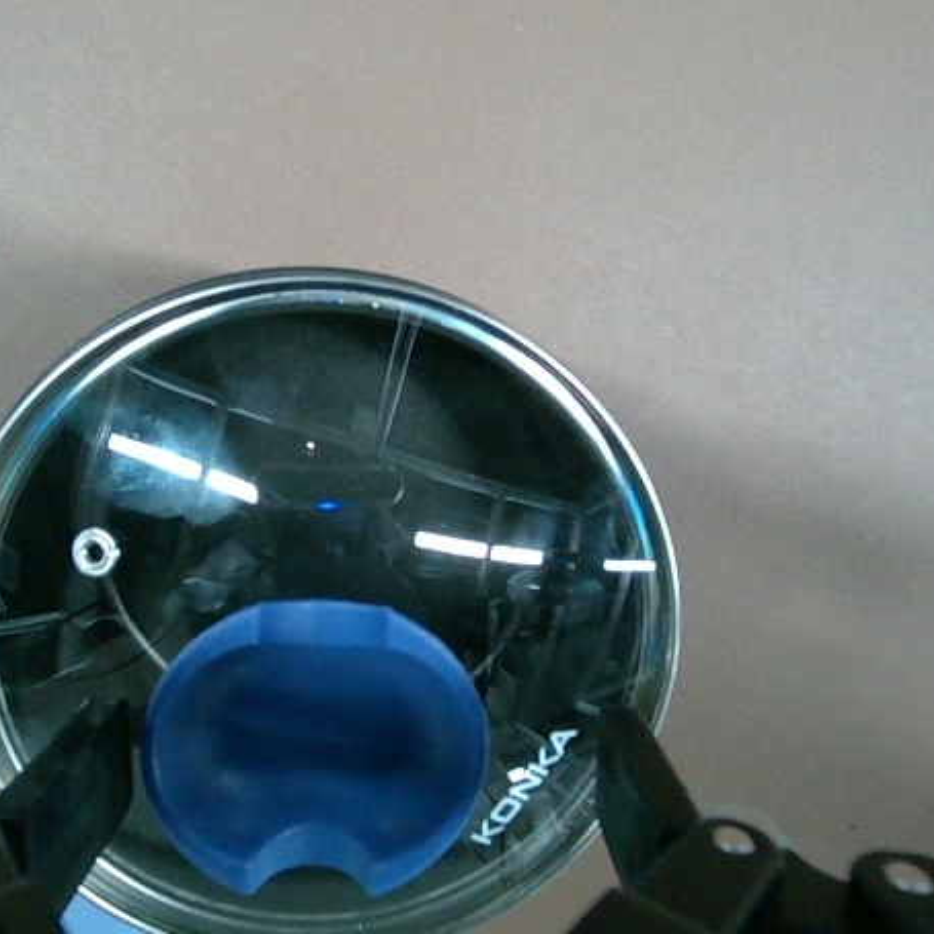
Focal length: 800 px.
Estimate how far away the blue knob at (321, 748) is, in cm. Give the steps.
Physical size ≈ 6.2 cm
Edges: (142, 748), (489, 748)
Size in pixels = 489 − 142 = 347 px
Distance from the camera = focal length × physical size ÷ size in pixels = 800 × 6.2 ÷ 347 = 14.3 cm
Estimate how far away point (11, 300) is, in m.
0.247
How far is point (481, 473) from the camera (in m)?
0.211
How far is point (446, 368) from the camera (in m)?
0.209
